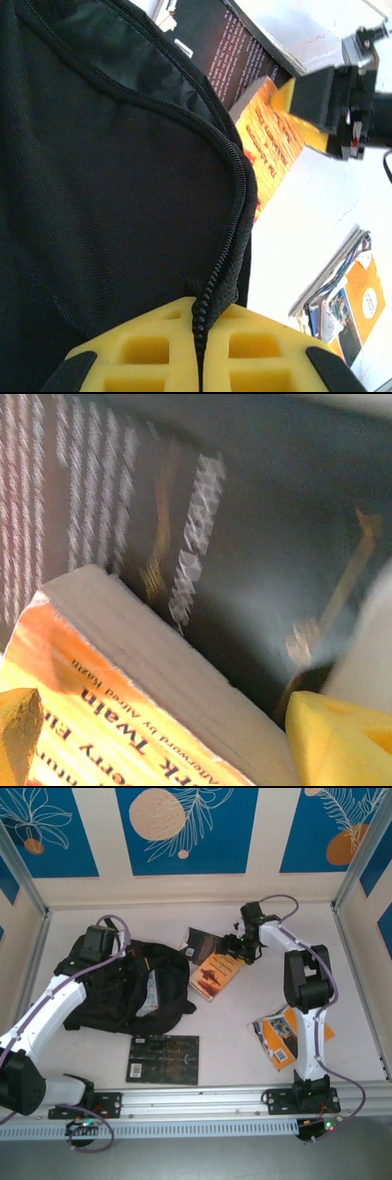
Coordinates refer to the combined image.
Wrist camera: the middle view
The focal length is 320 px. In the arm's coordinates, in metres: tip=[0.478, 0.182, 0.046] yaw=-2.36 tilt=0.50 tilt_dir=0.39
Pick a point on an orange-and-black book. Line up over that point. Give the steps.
Orange-and-black book: at (104, 712)
Going straight down, the gripper lands at: (164, 705)
Gap right in the image: about -0.013 m
Gap up in the image: about 0.001 m
Image right, in the arm's axes = (cos(yaw), sin(yaw)) = (cos(-2.36), sin(-2.36)) = (-0.710, -0.704)
Image up, in the arm's axes = (-sin(yaw), cos(yaw)) = (0.704, -0.710)
Move = gap right * image right + gap up * image up = -0.013 * (-0.710, -0.704) + 0.001 * (0.704, -0.710) = (0.010, 0.008) m
New position = tip + move = (0.478, 0.182) + (0.010, 0.008) = (0.488, 0.190) m
Distance to move = sqrt(0.010^2 + 0.008^2) = 0.013 m
Lined up before the move (within 0.02 m)? 0.013 < 0.02, so yes
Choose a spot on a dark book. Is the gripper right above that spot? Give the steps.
Dark book: at (145, 516)
Going straight down, the gripper lands at: (164, 705)
Gap right in the image: about -0.012 m
Gap up in the image: about 0.053 m
Image right, in the arm's axes = (cos(yaw), sin(yaw)) = (cos(-2.36), sin(-2.36)) = (-0.710, -0.704)
Image up, in the arm's axes = (-sin(yaw), cos(yaw)) = (0.704, -0.710)
Move = gap right * image right + gap up * image up = -0.012 * (-0.710, -0.704) + 0.053 * (0.704, -0.710) = (0.046, -0.029) m
New position = tip + move = (0.478, 0.182) + (0.046, -0.029) = (0.524, 0.153) m
Distance to move = sqrt(0.046^2 + (-0.029)^2) = 0.054 m
Lined up (within 0.02 m)? 0.054 >= 0.02, so no
